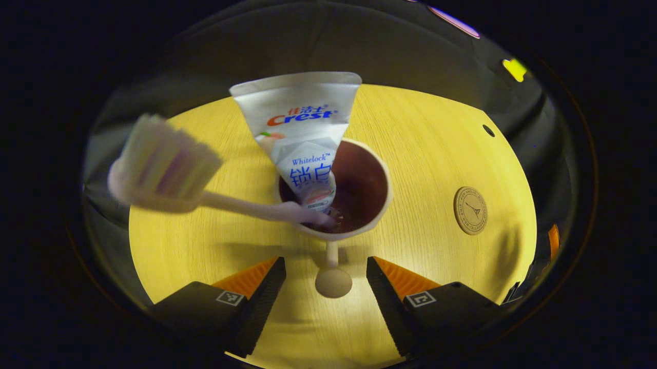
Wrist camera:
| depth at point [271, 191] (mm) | 196 |
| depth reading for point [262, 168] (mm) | 209 |
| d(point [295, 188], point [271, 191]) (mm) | 114 |
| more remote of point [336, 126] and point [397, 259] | point [397, 259] |
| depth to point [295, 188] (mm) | 94 |
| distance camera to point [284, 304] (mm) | 137 |
